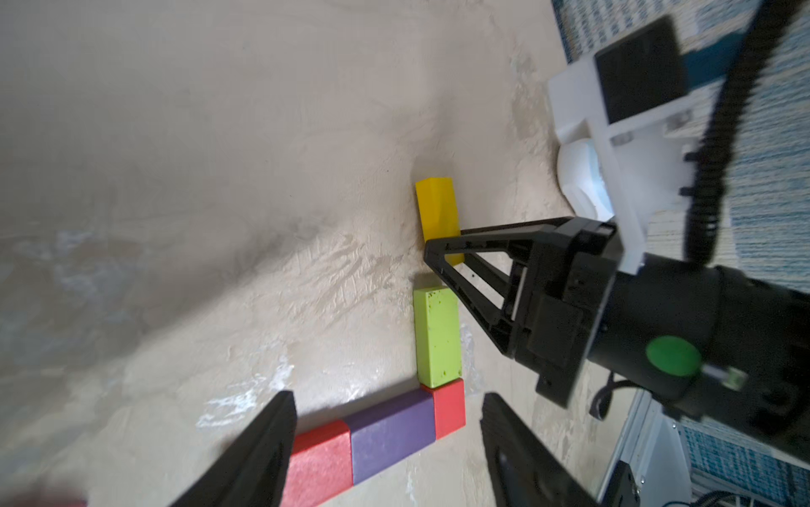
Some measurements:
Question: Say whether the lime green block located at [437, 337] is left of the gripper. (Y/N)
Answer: N.

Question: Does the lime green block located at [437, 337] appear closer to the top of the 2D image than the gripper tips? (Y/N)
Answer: Y.

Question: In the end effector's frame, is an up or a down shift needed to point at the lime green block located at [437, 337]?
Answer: down

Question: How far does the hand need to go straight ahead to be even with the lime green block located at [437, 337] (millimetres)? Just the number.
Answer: 83

